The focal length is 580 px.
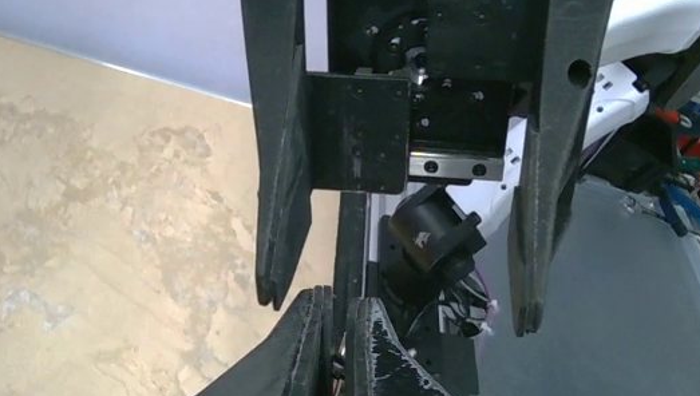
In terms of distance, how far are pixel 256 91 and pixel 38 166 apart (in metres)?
0.516

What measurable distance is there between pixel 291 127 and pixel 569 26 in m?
0.092

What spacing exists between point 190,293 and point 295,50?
1.387ft

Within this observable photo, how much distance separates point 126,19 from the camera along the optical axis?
2.453 ft

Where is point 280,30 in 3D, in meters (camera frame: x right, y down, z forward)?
(-0.022, -0.055, 0.190)

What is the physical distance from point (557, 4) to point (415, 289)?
1.413 ft

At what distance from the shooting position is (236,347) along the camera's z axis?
1.785ft

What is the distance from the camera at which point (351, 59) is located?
22.1 cm

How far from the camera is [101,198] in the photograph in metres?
0.609

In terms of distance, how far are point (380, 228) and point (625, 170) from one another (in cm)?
45.9

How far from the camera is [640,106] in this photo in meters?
0.493

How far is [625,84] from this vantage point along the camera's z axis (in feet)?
1.578

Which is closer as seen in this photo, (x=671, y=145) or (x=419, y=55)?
(x=419, y=55)

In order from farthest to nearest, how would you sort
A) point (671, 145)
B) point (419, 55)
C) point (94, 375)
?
point (671, 145) > point (94, 375) > point (419, 55)

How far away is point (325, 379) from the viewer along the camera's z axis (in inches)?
3.86

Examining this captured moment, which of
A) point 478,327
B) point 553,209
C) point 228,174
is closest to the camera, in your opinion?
point 553,209

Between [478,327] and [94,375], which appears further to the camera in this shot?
[478,327]

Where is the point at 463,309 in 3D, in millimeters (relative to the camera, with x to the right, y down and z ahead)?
(127, 124, 631)

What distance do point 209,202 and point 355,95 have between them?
46.3 centimetres

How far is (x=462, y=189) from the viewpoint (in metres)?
0.540

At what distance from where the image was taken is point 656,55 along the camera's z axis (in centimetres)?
46.0

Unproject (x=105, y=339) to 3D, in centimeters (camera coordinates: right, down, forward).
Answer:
(-21.5, 12.4, 51.0)
